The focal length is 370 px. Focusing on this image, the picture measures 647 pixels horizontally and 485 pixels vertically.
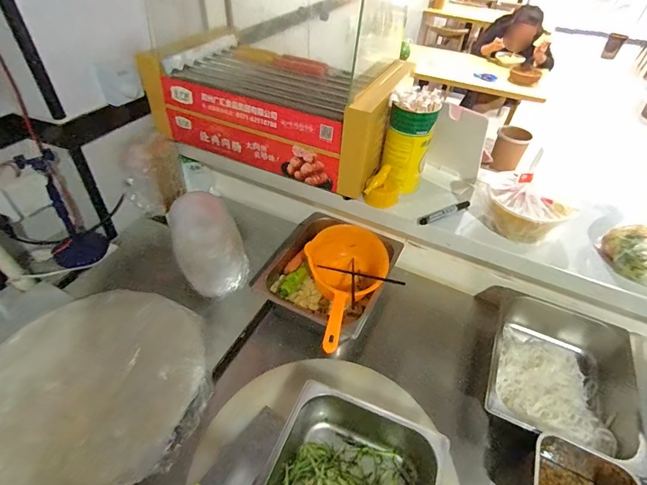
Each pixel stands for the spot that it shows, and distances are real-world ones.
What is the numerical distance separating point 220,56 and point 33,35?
41.5 centimetres

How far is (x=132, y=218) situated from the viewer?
1023mm

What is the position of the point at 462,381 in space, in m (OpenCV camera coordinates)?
(0.329, 0.329, 0.872)

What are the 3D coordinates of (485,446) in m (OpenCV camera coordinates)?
(0.312, 0.393, 0.713)

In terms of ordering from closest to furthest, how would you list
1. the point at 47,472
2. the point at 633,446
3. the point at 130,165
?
the point at 47,472
the point at 633,446
the point at 130,165

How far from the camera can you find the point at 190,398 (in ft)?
2.311

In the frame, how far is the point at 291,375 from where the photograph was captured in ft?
2.570

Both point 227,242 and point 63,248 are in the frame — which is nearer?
point 227,242

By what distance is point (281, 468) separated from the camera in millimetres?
632

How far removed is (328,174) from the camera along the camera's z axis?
31.82 inches

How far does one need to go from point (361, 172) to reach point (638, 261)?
541 millimetres

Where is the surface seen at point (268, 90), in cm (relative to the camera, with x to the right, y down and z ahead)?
(-14.7, -40.7, 98.7)

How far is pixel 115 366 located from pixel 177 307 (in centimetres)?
18.0

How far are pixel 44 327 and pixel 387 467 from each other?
714 mm

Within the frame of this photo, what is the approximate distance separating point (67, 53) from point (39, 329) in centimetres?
57.4

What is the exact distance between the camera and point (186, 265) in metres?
0.831

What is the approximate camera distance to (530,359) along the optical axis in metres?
0.792

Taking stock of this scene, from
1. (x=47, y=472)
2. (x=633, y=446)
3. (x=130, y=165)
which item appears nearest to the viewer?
(x=47, y=472)

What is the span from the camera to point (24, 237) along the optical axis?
88.6cm

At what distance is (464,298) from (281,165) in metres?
0.536

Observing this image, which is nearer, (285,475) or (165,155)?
(285,475)

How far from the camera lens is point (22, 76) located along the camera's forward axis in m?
0.774
